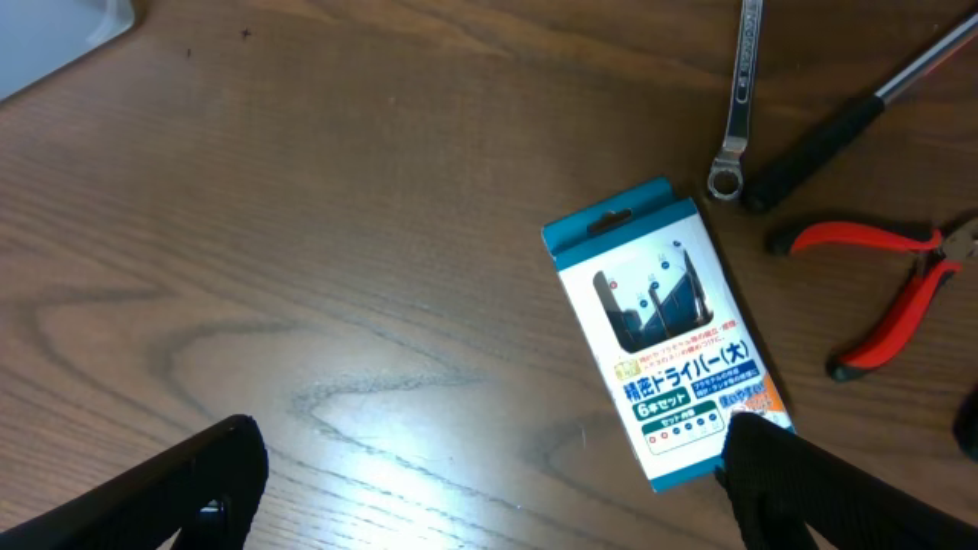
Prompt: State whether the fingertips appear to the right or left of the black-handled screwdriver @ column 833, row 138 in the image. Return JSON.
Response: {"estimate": "left"}

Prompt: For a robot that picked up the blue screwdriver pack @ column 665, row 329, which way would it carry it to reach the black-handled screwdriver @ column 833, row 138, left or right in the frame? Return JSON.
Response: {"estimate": "right"}

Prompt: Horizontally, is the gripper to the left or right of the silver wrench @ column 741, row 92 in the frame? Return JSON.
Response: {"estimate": "left"}

